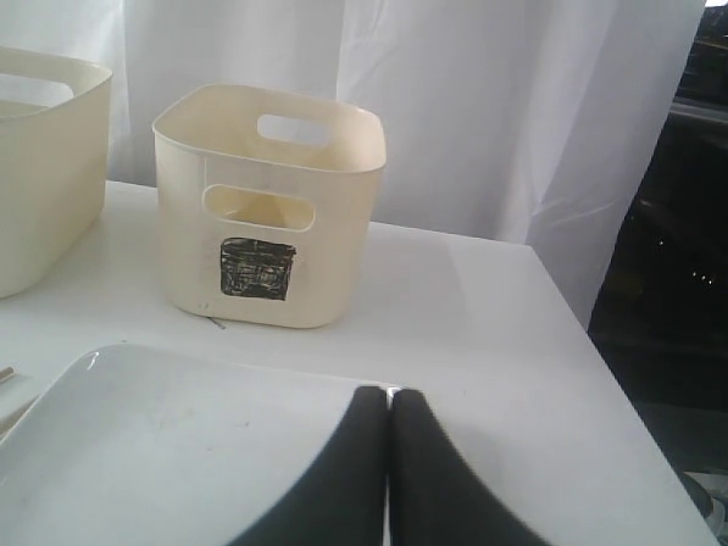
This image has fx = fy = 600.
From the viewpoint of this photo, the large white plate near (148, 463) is 14.6 inches away.
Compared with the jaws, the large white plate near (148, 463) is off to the left.
